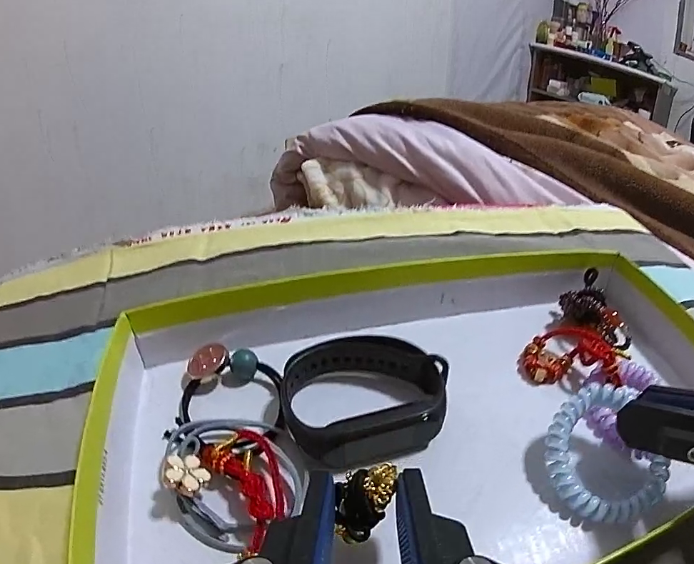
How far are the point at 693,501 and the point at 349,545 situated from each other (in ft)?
0.480

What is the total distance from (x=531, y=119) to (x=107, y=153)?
941 mm

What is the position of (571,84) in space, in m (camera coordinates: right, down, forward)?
(1.187, -1.147, 2.020)

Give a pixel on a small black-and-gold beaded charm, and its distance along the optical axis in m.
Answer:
(365, 497), 0.110 m

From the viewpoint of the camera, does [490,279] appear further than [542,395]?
Yes

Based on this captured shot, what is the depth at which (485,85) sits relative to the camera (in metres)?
1.830

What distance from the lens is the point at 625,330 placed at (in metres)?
0.188

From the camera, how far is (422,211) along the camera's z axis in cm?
33.3

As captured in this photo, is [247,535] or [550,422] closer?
[247,535]

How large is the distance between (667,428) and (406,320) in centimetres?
13.5

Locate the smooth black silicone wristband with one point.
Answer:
(369, 408)

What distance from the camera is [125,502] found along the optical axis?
0.131m

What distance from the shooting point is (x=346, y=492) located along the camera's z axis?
11.4 cm

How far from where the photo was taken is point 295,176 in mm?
639

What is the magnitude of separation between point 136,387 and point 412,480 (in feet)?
0.444

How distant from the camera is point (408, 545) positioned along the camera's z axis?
8.0 cm

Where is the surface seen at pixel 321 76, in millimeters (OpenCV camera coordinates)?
(-83, -656, 1285)

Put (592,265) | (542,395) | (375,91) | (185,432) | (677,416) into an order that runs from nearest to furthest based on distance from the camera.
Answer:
(677,416)
(185,432)
(542,395)
(592,265)
(375,91)

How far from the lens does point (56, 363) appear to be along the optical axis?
0.658 feet
